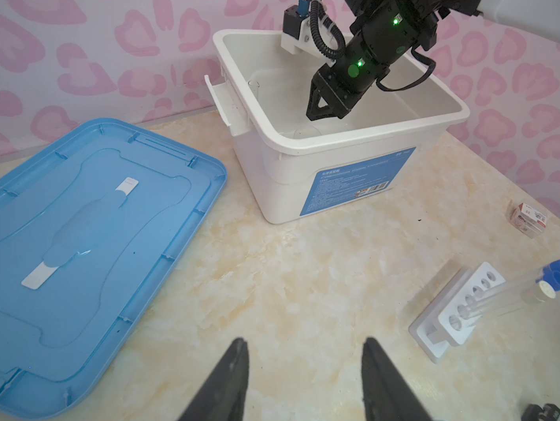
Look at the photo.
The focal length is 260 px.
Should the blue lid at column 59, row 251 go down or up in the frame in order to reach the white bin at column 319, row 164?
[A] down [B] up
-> [B]
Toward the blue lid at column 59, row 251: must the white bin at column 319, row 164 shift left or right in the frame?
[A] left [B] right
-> [A]
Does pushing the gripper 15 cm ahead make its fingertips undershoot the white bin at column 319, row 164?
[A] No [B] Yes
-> [B]
